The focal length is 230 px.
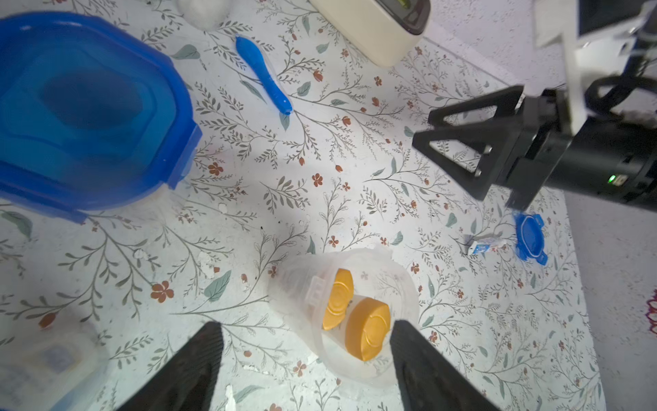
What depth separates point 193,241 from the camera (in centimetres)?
23.2

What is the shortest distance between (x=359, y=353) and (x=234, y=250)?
153 mm

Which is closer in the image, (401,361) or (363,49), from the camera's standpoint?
(401,361)

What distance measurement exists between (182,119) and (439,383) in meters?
0.147

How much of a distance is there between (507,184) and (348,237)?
17.1 cm

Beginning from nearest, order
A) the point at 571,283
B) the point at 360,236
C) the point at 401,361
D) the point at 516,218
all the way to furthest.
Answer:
1. the point at 401,361
2. the point at 360,236
3. the point at 516,218
4. the point at 571,283

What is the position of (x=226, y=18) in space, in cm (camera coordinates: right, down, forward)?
(-10.6, -21.6, 28.6)

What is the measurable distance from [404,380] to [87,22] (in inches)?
7.78

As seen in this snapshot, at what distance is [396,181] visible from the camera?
1.156ft

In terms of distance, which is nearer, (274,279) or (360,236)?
(274,279)

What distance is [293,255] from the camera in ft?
0.882

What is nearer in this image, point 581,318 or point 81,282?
point 81,282

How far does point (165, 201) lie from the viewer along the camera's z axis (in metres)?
0.228

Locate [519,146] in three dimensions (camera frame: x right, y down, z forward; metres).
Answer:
(0.145, -0.037, 0.160)

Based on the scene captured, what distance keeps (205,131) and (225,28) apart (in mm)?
132

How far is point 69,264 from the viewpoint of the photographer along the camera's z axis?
193mm

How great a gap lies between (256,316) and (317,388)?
0.103 m

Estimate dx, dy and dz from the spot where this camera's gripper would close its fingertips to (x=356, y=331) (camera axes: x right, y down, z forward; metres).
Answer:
(0.031, 0.034, 0.068)

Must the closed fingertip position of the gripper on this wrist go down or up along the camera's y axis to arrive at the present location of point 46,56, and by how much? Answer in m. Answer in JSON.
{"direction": "up", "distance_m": 0.114}

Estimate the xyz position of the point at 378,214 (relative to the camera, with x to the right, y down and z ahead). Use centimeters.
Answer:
(9.4, 1.5, 32.8)

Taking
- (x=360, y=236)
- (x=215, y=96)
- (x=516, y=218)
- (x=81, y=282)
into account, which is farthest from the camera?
(x=516, y=218)

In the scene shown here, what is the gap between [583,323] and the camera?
49.7cm

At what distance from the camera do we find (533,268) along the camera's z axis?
0.461 metres

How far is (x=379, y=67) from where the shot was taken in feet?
1.242

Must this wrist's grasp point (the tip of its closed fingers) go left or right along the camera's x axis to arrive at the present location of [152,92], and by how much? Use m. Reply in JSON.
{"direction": "left", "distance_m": 0.082}

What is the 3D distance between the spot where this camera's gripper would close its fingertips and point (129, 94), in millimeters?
142

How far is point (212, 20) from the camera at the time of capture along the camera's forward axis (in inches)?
10.13
